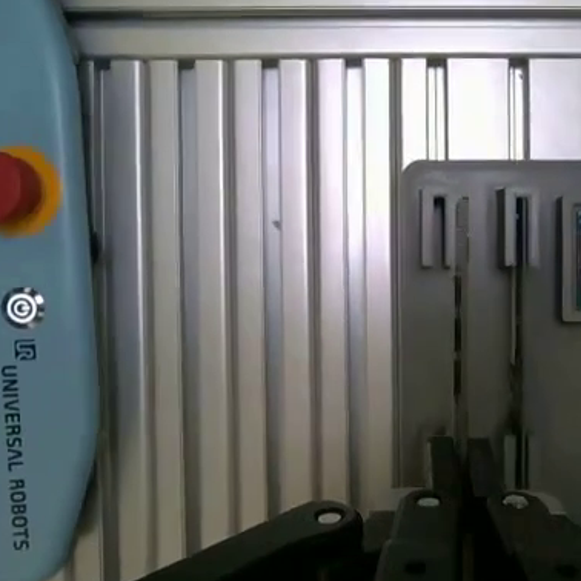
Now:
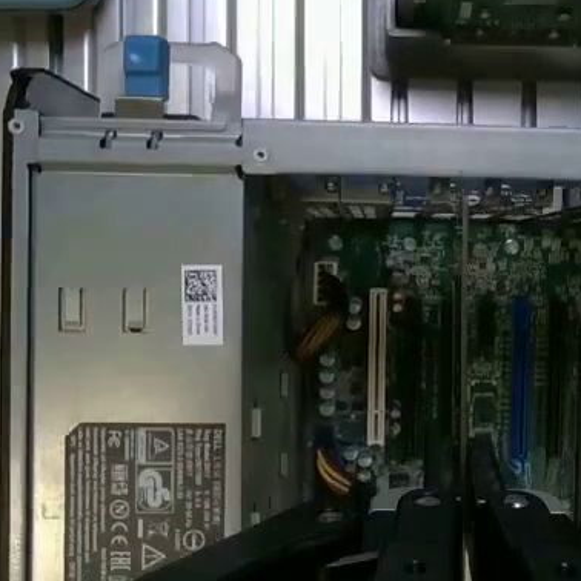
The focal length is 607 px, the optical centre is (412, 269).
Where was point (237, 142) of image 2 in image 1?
out of view
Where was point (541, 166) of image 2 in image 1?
out of view
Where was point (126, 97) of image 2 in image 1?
out of view
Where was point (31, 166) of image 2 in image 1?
out of view
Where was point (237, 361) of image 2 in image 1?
out of view
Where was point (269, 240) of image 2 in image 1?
out of view
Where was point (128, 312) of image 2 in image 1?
out of view
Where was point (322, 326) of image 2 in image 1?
out of view
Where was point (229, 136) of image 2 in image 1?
out of view
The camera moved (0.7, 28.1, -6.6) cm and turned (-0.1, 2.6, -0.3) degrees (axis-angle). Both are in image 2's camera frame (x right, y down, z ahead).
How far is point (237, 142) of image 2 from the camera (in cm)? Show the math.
Same point in image 1: out of view, so can't triangulate
Depth by eye ≈ 19.1 cm
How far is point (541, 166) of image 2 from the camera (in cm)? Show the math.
Same point in image 1: out of view, so can't triangulate
Depth by eye ≈ 19.5 cm
